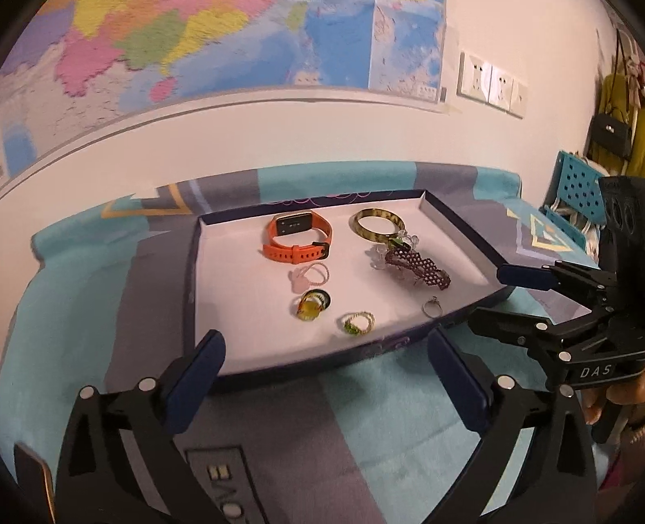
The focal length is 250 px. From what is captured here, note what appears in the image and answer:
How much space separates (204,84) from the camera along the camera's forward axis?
8.95 inches

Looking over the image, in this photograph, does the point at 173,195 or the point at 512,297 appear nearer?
the point at 512,297

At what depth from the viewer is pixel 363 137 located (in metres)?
0.341

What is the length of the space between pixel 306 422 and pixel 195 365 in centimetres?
9.2

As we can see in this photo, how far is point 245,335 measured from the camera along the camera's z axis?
7.07 inches

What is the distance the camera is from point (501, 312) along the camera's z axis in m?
0.120

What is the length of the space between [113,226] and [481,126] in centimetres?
66.9

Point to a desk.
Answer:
[78, 303]

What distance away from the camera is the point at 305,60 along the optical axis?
0.806 ft

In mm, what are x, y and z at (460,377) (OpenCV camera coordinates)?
(50, 42, 74)

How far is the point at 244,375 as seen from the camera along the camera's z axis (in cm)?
13.1

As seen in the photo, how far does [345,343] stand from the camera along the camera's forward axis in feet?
0.591

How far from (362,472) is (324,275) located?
16.9 cm

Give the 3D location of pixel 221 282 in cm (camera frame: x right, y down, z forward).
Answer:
(-9.3, 1.9, 21.8)

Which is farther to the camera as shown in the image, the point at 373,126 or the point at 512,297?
the point at 373,126

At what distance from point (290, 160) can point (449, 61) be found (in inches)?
12.79

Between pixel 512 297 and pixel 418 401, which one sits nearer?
pixel 418 401

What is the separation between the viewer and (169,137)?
0.252 metres
